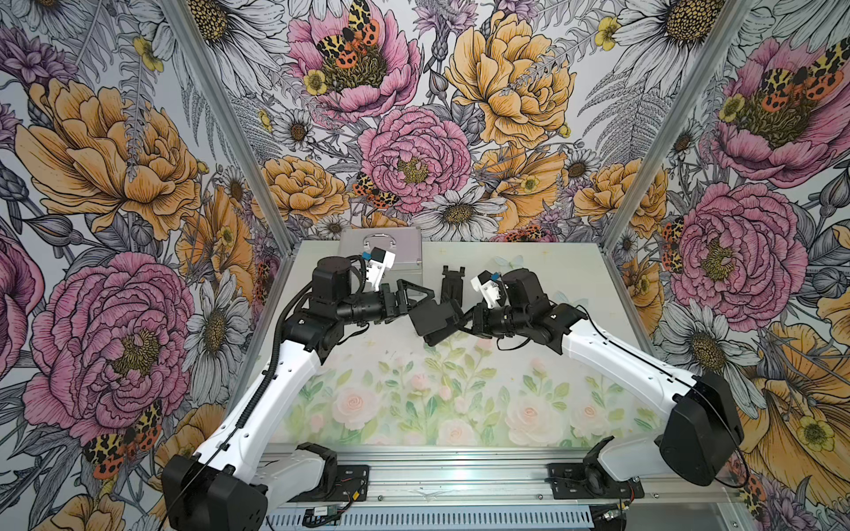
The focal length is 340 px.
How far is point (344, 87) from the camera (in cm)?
86.1
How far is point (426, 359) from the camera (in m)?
0.952
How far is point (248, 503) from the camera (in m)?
0.405
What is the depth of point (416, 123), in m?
0.931
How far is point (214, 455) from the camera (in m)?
0.400
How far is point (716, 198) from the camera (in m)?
0.798
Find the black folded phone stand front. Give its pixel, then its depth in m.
(452, 286), 1.029 m
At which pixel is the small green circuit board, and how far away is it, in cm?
(329, 512), 71.5 cm
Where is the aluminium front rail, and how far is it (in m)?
(287, 471), 0.550 m
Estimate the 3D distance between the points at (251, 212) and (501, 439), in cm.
97.5
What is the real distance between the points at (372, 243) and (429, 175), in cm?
28.3
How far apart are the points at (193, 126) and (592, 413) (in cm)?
120.0
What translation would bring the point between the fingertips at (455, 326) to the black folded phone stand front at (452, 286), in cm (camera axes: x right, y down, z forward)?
0.5, -8.5, 24.2
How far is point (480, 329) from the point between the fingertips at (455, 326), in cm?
11.0
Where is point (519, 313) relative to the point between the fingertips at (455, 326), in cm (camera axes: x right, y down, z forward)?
12.0, -4.3, -11.7
